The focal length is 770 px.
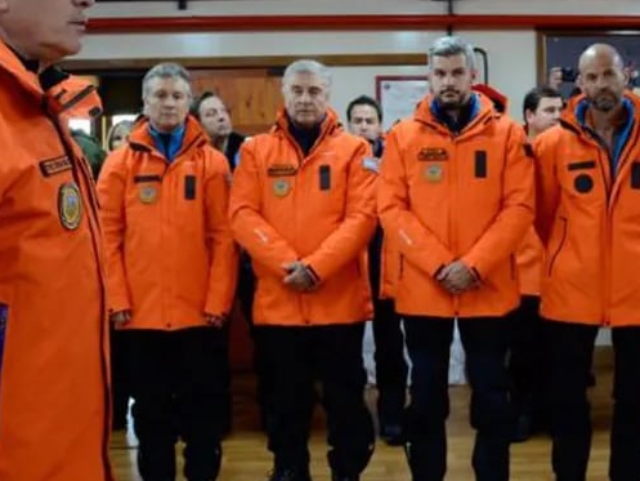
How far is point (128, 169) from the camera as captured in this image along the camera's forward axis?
3326 millimetres

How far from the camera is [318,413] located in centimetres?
480

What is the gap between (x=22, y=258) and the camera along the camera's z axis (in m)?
1.33

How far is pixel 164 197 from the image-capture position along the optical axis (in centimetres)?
331

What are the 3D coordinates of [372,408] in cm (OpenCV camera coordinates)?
(34, 105, 493)

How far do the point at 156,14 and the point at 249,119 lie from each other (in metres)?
1.09

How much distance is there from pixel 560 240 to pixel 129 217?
178cm

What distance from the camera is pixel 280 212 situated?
3.25 meters

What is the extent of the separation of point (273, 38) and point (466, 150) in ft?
11.6

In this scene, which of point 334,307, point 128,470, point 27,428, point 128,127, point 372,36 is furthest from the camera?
point 372,36

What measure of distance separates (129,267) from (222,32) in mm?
3351

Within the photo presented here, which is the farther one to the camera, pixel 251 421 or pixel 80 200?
pixel 251 421

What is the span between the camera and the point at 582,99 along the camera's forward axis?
2.99 meters

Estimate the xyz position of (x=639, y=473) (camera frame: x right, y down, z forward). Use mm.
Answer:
(1266, 923, 3007)

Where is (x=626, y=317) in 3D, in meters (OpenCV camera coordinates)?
(1.17, 0.30, 2.88)

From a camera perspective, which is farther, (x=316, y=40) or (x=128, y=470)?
(x=316, y=40)

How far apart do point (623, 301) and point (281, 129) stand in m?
1.55

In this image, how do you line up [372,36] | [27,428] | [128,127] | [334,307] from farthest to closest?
[372,36] > [128,127] > [334,307] > [27,428]

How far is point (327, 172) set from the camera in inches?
127

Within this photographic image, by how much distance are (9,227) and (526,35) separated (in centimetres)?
543

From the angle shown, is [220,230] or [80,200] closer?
[80,200]

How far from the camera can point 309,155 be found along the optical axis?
10.6ft

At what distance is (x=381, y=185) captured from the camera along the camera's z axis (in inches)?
122
